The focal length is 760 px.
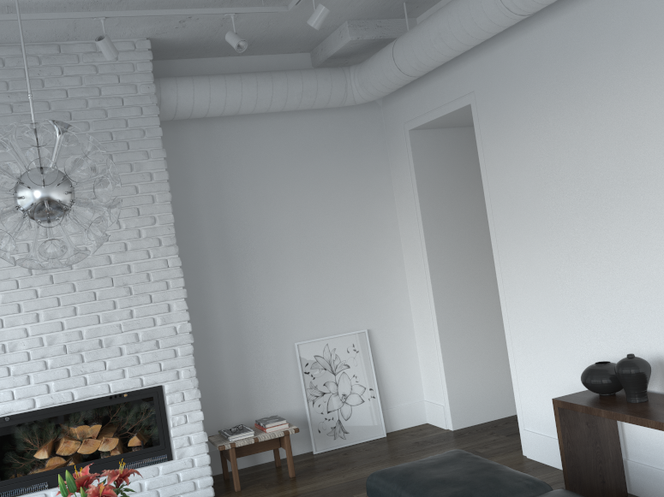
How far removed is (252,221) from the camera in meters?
6.03

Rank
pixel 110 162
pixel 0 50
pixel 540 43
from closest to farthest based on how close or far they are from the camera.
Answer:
pixel 110 162, pixel 540 43, pixel 0 50

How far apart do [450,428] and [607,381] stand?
238cm

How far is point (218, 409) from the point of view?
586 cm

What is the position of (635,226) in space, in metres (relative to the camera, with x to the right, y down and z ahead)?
(1.58, -0.12, 3.98)

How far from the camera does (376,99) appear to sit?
646 cm

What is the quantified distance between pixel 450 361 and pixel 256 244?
1.82 meters

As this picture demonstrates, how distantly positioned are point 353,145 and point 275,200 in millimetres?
839

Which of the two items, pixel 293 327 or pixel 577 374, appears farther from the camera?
pixel 293 327

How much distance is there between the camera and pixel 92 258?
16.4ft

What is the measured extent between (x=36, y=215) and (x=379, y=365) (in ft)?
13.9

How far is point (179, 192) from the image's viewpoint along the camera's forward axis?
583 cm

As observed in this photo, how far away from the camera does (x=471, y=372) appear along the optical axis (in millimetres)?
6219

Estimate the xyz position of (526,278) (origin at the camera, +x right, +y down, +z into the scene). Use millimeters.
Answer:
(1251, 193, 4922)

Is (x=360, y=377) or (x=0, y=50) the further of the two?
(x=360, y=377)

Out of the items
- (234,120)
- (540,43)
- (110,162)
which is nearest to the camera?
(110,162)

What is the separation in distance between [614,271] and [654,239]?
350 mm

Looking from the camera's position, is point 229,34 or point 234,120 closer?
point 229,34

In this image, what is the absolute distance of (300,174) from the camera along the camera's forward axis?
244 inches

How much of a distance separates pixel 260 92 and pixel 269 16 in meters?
0.62

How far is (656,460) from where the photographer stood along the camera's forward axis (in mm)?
4081

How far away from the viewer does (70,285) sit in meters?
4.95

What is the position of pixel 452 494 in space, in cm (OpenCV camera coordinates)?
(52, 107, 332)
